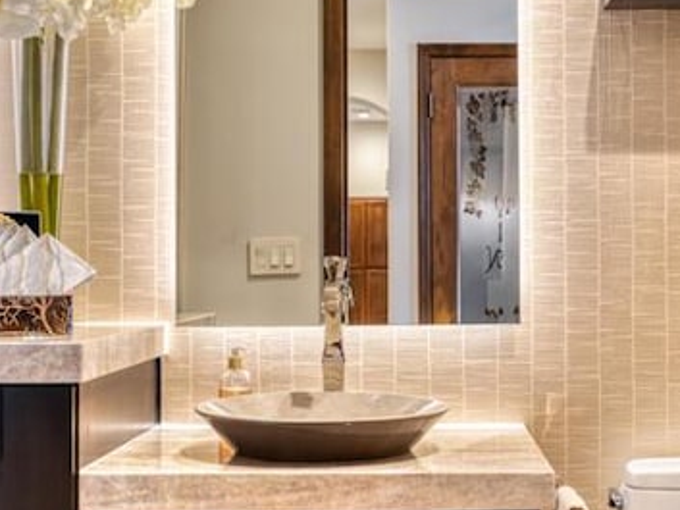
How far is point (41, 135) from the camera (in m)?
2.371
